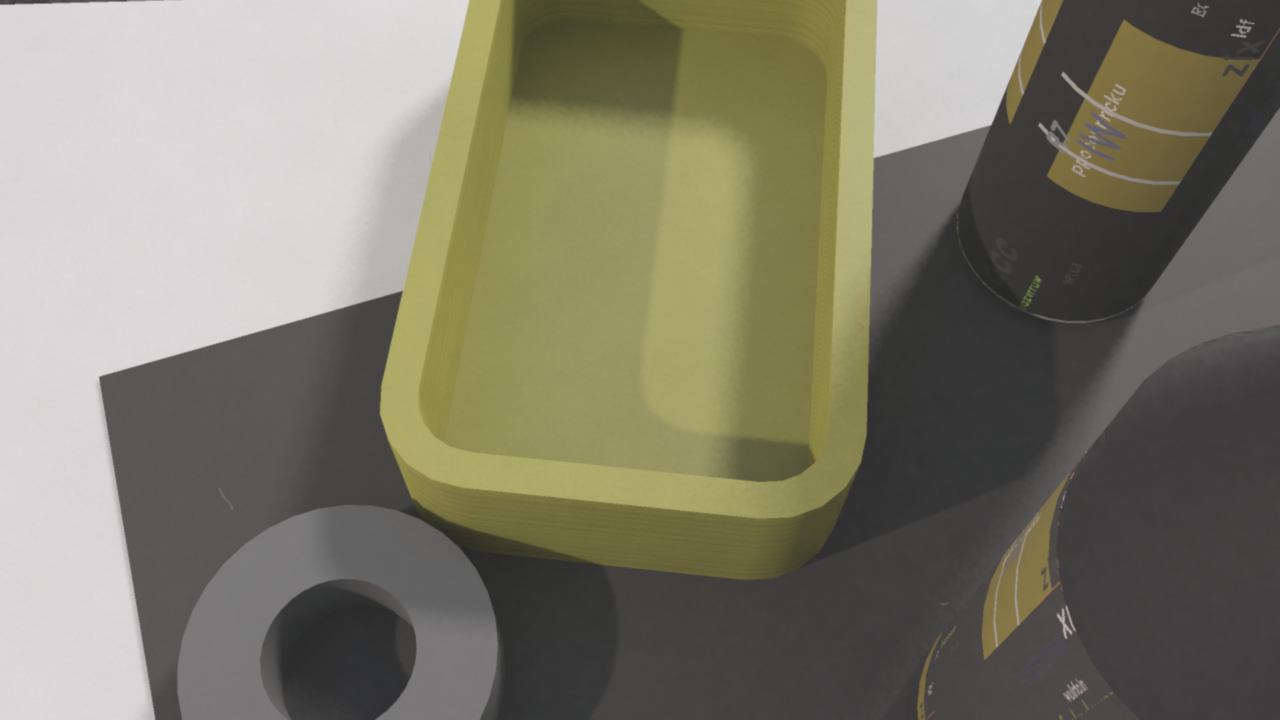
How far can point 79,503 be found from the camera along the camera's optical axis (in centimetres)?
29.7

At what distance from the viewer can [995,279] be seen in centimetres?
31.6

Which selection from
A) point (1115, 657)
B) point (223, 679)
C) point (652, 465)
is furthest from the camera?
point (652, 465)

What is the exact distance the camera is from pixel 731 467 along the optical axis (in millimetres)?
299

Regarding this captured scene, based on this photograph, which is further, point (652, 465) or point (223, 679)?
point (652, 465)

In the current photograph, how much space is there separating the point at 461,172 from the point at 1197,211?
6.52 inches

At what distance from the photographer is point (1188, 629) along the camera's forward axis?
0.488ft

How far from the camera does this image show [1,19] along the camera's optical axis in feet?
1.202

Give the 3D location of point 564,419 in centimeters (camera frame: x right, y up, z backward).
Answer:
(-1.8, -1.4, -30.4)

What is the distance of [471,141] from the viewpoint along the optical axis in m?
0.298

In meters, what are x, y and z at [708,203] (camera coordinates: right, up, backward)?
(0.018, 0.041, -0.334)

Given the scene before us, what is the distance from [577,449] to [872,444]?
0.233 feet

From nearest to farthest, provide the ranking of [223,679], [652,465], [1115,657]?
[1115,657] → [223,679] → [652,465]

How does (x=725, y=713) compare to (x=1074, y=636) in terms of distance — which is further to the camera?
(x=725, y=713)

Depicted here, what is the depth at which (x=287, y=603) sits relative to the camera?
10.47 inches

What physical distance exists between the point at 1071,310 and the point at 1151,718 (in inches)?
6.44

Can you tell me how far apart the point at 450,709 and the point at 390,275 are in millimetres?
120

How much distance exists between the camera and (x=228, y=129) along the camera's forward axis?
0.349 metres

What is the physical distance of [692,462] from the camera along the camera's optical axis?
0.299 m

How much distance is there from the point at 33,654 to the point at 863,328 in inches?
7.73

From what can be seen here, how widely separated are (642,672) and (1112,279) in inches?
5.61

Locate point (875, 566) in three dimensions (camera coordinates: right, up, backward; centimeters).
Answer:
(5.4, -4.7, -29.1)

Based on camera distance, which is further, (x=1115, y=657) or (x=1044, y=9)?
(x=1044, y=9)
